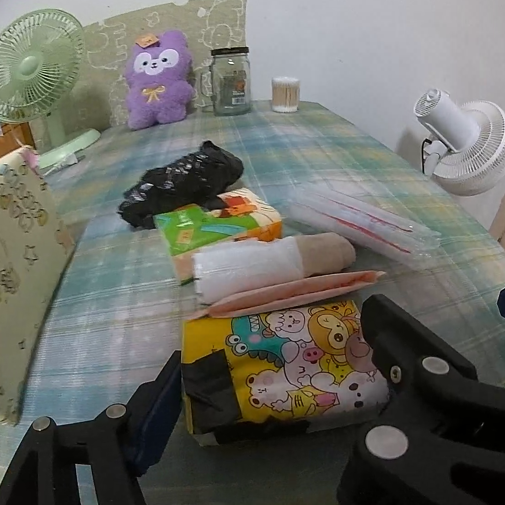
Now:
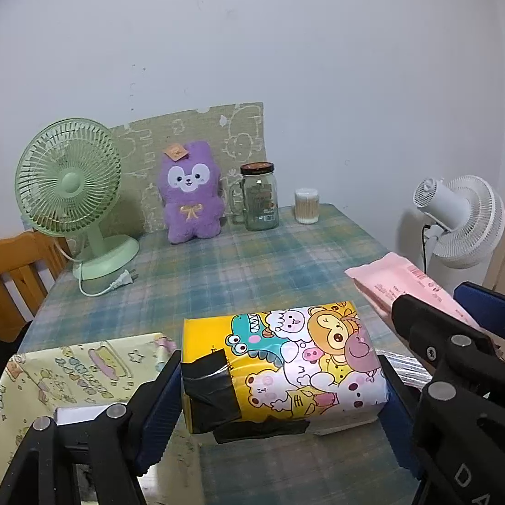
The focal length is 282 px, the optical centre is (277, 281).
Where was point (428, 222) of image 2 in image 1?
[430, 136]
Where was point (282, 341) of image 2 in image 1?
moved
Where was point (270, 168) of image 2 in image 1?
[244, 49]
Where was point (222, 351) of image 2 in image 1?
moved
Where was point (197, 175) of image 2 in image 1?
[164, 59]
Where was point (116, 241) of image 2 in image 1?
[79, 132]
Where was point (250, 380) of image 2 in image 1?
moved
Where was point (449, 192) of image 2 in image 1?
[455, 107]
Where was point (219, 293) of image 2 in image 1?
[154, 158]
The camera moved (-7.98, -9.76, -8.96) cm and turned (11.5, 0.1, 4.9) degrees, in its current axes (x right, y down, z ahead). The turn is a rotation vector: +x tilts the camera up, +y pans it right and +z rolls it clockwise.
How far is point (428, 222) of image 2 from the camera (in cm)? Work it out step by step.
Match in image 1: (430, 136)
Lens distortion: too large to triangulate
Estimated depth ≈ 70.7 cm
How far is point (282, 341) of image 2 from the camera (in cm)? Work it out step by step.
Match in image 1: it moved, so can't triangulate
Estimated depth ≈ 10.4 cm
